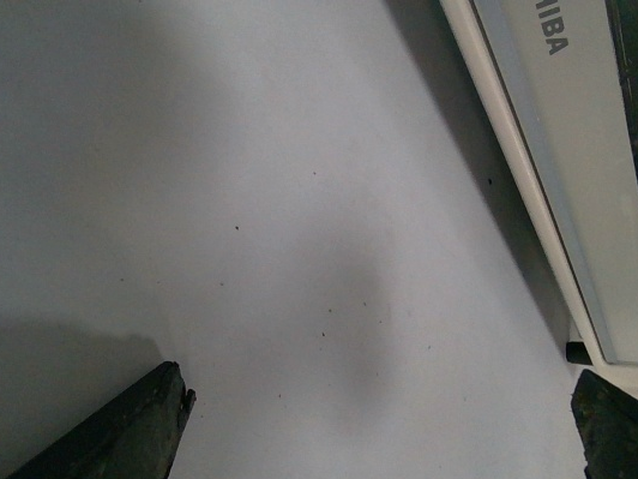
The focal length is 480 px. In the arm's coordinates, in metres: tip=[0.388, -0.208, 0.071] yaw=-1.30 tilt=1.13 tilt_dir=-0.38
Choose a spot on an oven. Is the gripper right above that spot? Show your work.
Oven: pixel (569, 180)
Spot straight below the gripper: (266, 388)
Error right in the picture ≈ 0.107 m
Error up in the picture ≈ 0.090 m
Picture right, in the arm's axes = (cos(yaw), sin(yaw)) = (cos(-1.30), sin(-1.30)) = (0.267, -0.964)
Picture up, in the arm's axes = (-sin(yaw), cos(yaw)) = (0.964, 0.267)
Move = error right * picture right + error up * picture up = 0.107 * (0.267, -0.964) + 0.090 * (0.964, 0.267) = (0.115, -0.079) m
Target = tip + move = (0.388, -0.208) + (0.115, -0.079) = (0.503, -0.287) m
Length of the move = sqrt(0.115^2 + (-0.079)^2) = 0.140 m
Lined up (within 0.02 m)? 0.140 >= 0.02, so no
